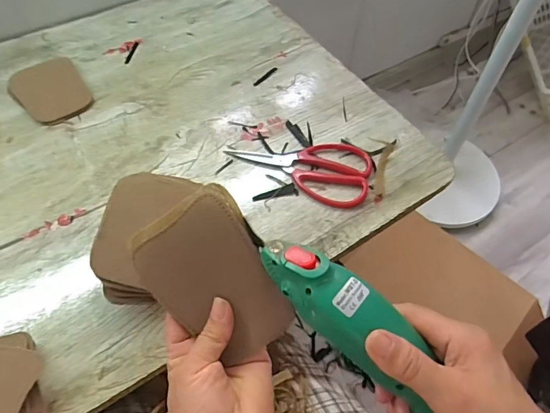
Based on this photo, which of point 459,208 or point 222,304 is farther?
point 459,208

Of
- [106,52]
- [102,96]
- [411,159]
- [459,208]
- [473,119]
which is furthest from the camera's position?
[459,208]

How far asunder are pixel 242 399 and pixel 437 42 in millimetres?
1592

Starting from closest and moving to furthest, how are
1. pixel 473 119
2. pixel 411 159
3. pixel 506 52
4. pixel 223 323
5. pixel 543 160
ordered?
pixel 223 323, pixel 411 159, pixel 506 52, pixel 473 119, pixel 543 160

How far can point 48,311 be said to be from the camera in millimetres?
447

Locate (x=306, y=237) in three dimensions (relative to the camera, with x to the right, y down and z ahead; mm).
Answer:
(38, 37, 516)

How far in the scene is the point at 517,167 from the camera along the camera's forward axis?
4.293 ft

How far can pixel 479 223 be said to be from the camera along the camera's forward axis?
3.847ft

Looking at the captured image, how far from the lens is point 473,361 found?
0.828ft

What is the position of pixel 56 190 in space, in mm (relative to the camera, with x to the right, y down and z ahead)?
(-272, -20, 546)

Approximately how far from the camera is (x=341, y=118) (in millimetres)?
634

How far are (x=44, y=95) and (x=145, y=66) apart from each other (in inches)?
6.02

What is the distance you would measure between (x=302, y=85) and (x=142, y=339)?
435 millimetres

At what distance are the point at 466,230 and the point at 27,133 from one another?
103.8cm

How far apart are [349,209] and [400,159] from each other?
11.6 centimetres

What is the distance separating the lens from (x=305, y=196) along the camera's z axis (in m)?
0.540

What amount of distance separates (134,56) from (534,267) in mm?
1073

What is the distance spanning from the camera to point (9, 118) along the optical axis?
2.033 ft

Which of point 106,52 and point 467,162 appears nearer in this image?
point 106,52

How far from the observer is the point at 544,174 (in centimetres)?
129.4

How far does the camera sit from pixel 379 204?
538 millimetres

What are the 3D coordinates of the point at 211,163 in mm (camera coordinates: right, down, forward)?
(-83, -57, 574)
